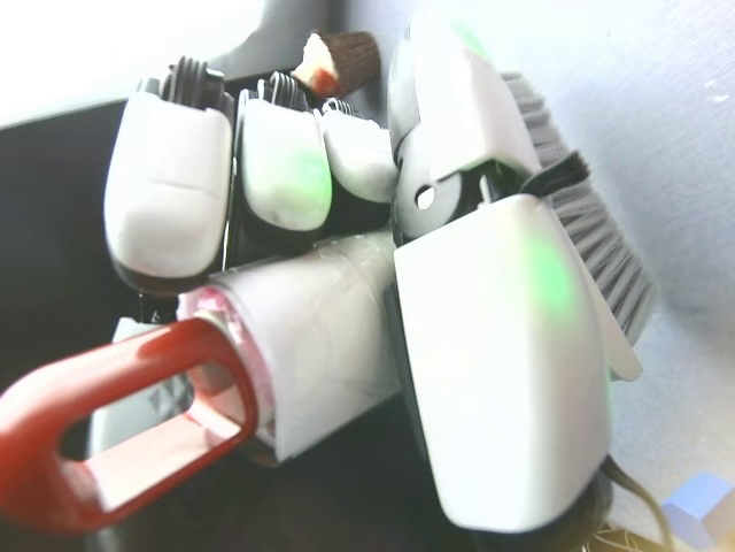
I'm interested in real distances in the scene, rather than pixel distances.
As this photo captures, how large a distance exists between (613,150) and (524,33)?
0.091 meters

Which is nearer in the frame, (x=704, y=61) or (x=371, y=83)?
(x=704, y=61)

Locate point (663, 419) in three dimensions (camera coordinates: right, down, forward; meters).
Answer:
(0.188, 0.079, 0.225)

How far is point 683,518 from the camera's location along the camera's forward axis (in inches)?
7.93

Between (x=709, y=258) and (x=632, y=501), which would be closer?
(x=709, y=258)

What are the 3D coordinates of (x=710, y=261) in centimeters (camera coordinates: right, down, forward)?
(16.7, -1.7, 17.0)

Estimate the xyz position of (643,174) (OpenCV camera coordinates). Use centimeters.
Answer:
(14.3, -6.3, 18.4)

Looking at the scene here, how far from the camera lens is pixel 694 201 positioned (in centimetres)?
16.7

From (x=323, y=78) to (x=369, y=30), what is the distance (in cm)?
7.7

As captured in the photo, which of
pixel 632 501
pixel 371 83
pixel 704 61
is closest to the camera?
pixel 704 61

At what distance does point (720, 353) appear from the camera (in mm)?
179

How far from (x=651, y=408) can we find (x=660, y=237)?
11.7 cm

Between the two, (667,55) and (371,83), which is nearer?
(667,55)

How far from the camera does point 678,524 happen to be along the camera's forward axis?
0.662 ft

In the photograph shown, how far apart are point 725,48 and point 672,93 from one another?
0.080 ft

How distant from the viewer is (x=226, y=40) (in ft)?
1.191

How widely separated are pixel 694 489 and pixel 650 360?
8.6 cm

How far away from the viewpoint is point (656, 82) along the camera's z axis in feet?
0.532

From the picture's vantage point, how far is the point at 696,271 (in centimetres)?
17.7

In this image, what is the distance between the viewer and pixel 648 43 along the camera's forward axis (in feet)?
0.520

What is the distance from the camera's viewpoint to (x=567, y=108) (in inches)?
8.15

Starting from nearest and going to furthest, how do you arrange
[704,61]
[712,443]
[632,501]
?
[704,61] < [712,443] < [632,501]

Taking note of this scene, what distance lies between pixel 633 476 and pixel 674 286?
6.48 inches
